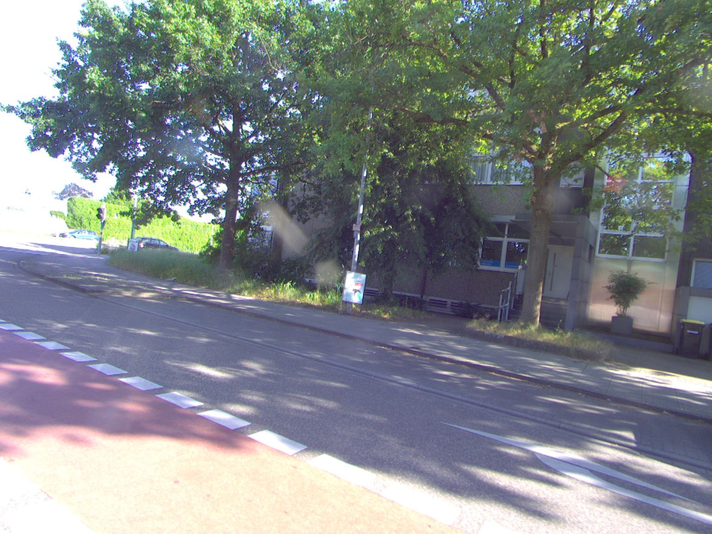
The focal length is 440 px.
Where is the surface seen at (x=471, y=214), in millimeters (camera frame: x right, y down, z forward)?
(4140, -1803, 15626)

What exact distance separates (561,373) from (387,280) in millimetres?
7554

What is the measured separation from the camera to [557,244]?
18634mm

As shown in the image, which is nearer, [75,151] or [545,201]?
[545,201]

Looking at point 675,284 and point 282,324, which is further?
point 675,284

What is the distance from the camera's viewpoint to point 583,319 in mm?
16321

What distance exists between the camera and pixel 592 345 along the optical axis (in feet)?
33.4

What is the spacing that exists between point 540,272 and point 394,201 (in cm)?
580

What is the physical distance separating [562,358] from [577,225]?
6.95 meters

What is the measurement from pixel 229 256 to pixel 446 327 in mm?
9240

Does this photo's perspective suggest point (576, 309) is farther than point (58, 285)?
Yes

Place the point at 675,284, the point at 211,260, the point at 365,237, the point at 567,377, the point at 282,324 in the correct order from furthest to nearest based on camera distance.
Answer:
the point at 211,260, the point at 675,284, the point at 365,237, the point at 282,324, the point at 567,377

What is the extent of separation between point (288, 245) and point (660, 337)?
19.1 m

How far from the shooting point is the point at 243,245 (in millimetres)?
19527

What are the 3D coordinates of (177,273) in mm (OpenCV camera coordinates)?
(-6939, 260, 17503)

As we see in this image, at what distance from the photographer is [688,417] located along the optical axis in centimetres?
620

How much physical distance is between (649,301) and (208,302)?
1556 cm

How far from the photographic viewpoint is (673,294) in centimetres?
1555

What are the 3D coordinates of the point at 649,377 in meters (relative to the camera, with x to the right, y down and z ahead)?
(5.93, 2.14, 8.52)

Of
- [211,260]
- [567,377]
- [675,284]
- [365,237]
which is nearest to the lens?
[567,377]

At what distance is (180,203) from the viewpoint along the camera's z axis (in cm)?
2116

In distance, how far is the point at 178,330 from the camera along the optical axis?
882cm

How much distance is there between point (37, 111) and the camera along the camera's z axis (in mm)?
14435
